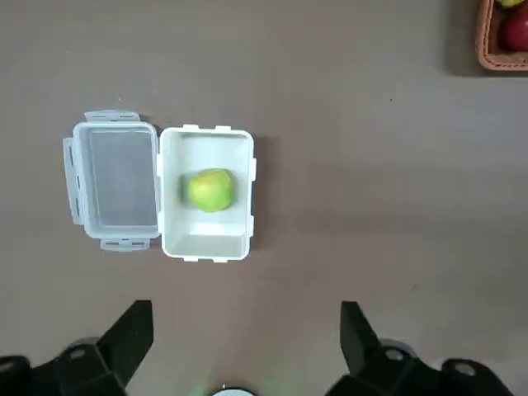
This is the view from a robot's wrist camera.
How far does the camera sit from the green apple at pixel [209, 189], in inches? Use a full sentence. The camera sees the green apple at pixel [209, 189] at a depth of 20.7 in.
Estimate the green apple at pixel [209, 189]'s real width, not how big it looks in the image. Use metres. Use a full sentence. The green apple at pixel [209, 189] is approximately 0.076 m in width.
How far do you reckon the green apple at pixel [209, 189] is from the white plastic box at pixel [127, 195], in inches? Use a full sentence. The distance separating the green apple at pixel [209, 189] and the white plastic box at pixel [127, 195] is roughly 8.2 in.
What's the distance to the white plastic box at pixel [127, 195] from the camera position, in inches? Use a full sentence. The depth of the white plastic box at pixel [127, 195] is 24.7 in.
